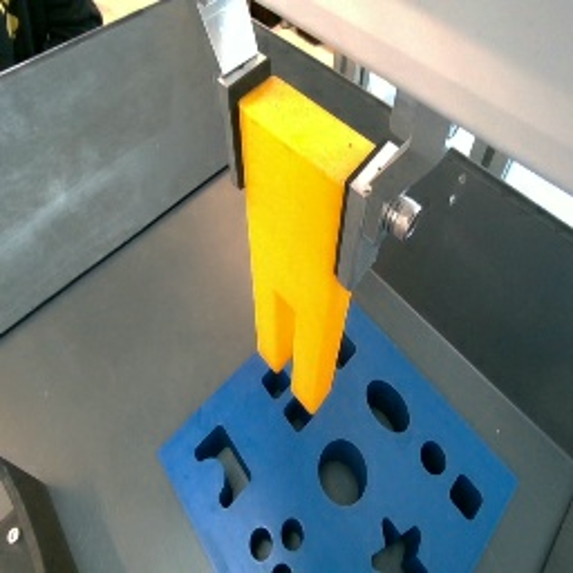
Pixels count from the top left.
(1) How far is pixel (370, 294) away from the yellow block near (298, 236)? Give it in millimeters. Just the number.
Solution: 322
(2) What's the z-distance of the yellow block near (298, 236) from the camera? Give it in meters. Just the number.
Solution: 0.144
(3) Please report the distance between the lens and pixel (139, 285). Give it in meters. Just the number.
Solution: 0.459
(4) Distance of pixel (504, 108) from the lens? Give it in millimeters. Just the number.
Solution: 65
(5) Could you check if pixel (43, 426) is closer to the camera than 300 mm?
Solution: no
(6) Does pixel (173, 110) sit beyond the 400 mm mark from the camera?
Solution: yes
